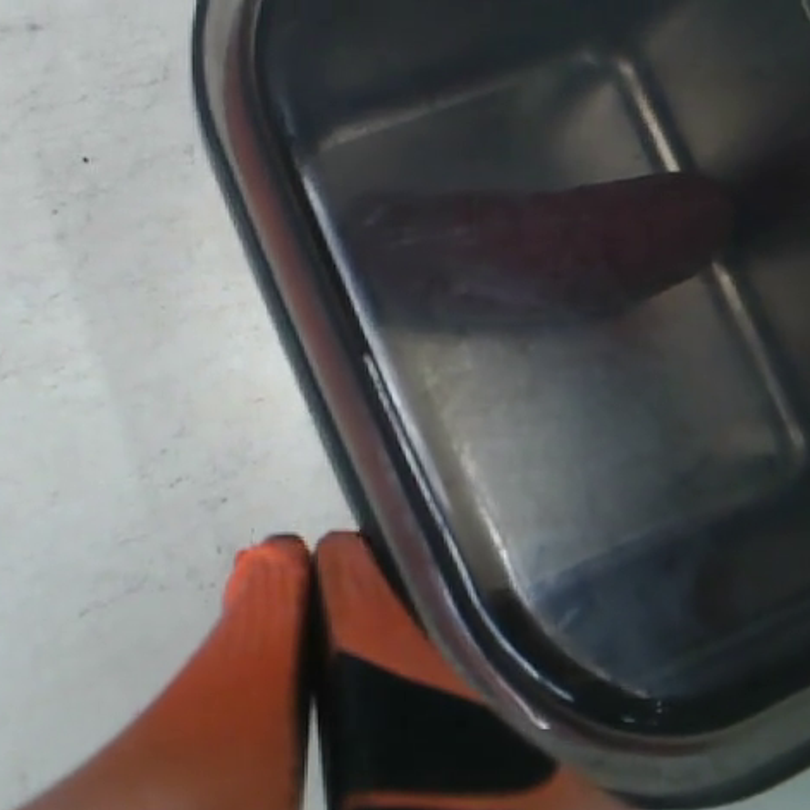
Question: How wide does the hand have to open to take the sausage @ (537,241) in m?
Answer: 0.030 metres.

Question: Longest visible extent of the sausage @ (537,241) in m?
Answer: 0.085 metres.

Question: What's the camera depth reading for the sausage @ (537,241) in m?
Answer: 0.184 metres.

